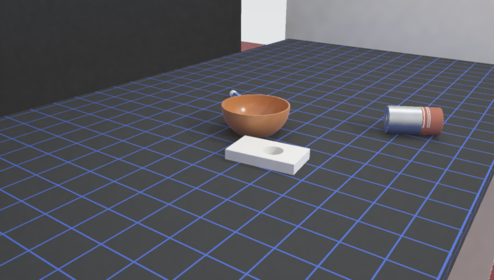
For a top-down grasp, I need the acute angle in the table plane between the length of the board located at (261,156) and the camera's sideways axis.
28 deg
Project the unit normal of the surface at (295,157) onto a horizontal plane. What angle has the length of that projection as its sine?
1 deg
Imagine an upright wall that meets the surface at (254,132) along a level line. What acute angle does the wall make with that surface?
35 deg
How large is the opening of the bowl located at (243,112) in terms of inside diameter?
7.8 cm
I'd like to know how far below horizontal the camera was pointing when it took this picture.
22 deg
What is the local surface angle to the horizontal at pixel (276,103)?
81 deg
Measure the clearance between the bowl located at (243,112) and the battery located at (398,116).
11.5 cm
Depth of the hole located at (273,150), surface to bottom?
0.8 cm
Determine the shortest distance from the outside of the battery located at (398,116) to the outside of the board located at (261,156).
11.7 cm
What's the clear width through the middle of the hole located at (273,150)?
2.2 cm
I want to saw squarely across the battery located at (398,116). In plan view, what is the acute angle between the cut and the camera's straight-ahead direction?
6 deg
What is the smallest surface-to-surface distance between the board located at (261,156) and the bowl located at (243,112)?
1.0 cm
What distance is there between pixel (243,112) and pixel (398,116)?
18.6 cm
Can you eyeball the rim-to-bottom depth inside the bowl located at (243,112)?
3.0 cm
